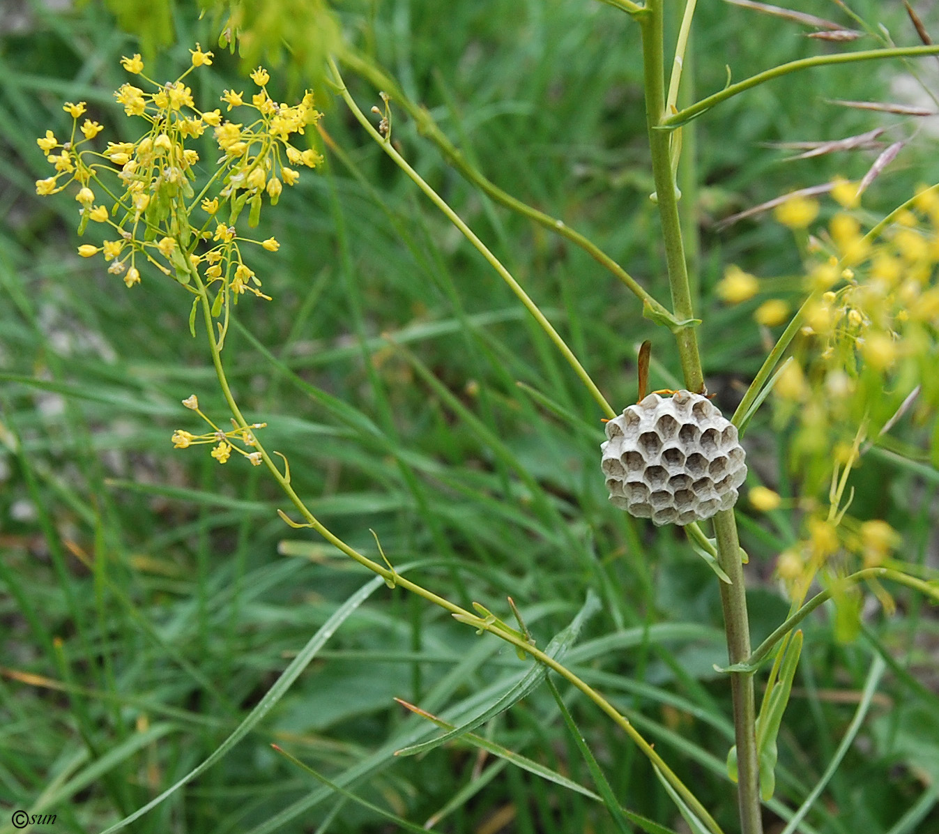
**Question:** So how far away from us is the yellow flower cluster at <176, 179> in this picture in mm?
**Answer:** about 266 millimetres

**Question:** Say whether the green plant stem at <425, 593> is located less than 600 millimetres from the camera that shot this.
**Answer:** yes

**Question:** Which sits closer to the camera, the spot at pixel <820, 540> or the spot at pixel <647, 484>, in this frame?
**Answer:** the spot at pixel <820, 540>

